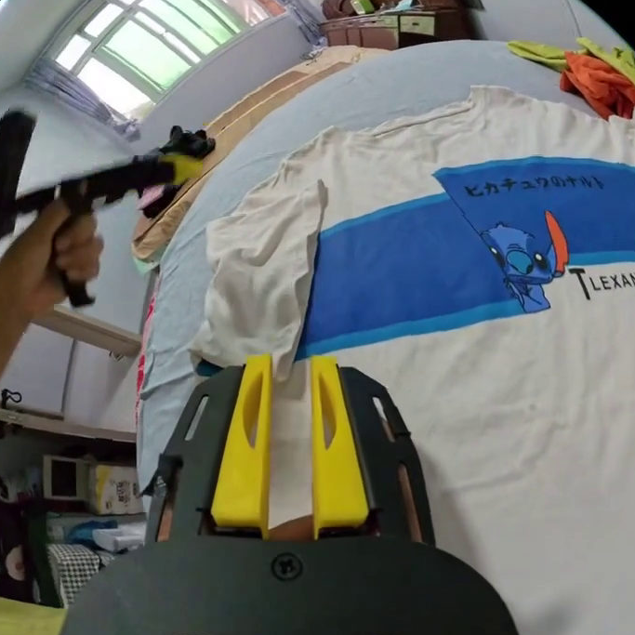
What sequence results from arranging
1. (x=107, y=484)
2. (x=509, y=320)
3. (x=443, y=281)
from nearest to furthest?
(x=509, y=320) → (x=443, y=281) → (x=107, y=484)

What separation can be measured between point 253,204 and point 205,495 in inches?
16.98

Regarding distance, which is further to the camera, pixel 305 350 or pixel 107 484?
pixel 107 484

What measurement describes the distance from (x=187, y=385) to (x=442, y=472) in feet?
1.010

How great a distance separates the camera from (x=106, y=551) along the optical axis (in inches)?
23.36

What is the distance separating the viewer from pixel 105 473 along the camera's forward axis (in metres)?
1.012

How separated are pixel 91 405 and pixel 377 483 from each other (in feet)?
13.435

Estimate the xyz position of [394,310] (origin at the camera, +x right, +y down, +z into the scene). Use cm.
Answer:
(6.7, -0.8, 22.3)

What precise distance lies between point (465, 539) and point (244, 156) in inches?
29.51

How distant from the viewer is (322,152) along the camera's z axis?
15.35 inches

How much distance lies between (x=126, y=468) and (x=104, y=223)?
2.469 meters

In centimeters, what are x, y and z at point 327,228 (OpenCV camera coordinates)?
(1.3, -10.7, 30.5)

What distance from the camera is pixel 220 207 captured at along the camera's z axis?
48.9cm

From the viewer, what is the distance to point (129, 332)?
2175 millimetres

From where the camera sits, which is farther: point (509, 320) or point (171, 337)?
point (171, 337)

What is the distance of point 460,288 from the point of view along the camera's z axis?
0.203 m

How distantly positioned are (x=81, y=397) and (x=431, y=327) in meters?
4.458

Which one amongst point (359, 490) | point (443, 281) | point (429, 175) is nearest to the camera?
point (359, 490)

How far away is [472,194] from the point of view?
23.7cm

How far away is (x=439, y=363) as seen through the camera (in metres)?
0.186

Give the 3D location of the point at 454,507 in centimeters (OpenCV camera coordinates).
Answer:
(9.9, 12.4, 13.3)

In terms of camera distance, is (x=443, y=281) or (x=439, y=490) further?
(x=443, y=281)

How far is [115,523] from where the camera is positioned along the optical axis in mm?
823
